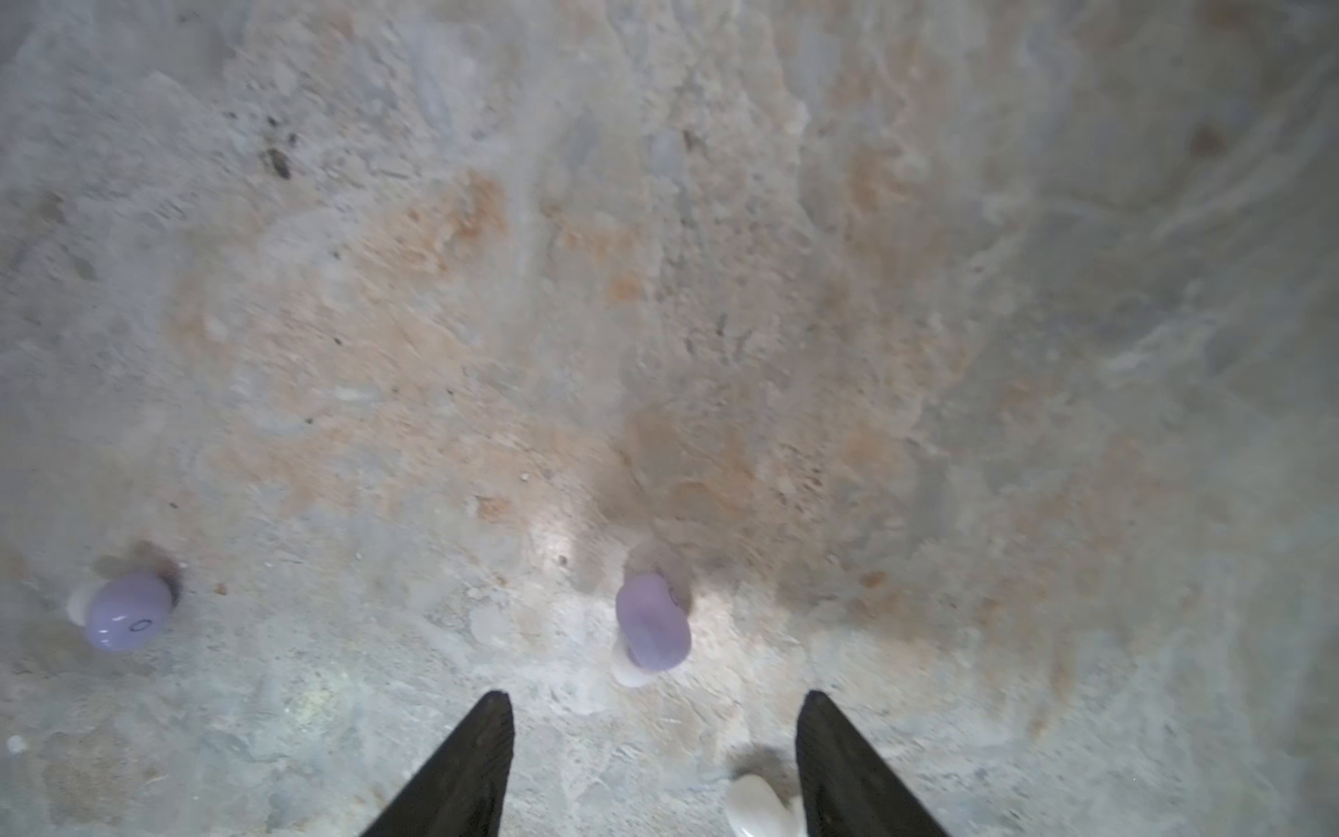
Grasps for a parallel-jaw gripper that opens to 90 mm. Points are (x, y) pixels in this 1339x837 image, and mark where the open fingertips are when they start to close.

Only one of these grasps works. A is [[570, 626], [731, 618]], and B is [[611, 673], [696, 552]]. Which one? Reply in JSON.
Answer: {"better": "A", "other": "slips"}

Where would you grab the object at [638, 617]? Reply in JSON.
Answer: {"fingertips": [[572, 621], [735, 642]]}

